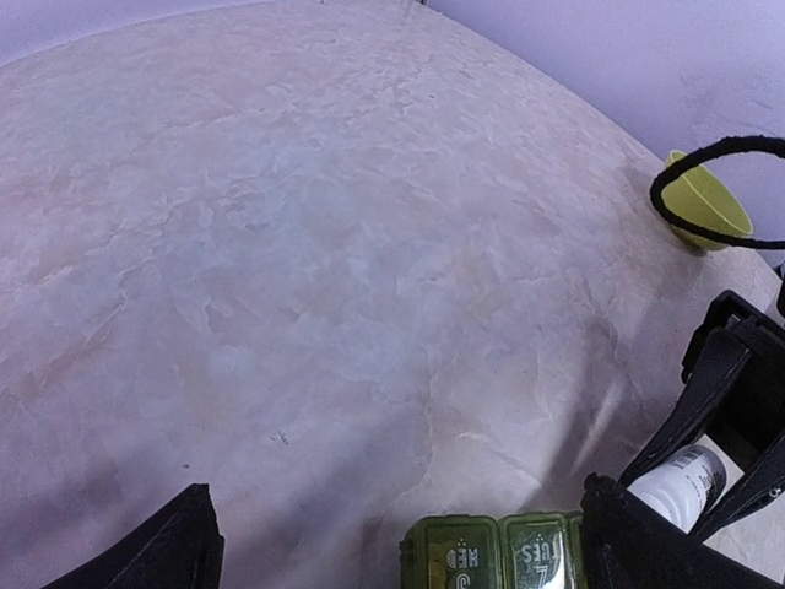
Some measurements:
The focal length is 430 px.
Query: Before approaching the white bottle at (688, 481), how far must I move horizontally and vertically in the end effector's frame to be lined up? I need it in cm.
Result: Right by 10.6 centimetres, then down by 2.8 centimetres.
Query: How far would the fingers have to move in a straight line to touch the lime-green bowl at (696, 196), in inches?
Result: 14.1 inches.
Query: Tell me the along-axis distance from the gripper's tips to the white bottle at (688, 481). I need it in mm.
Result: 17 millimetres.
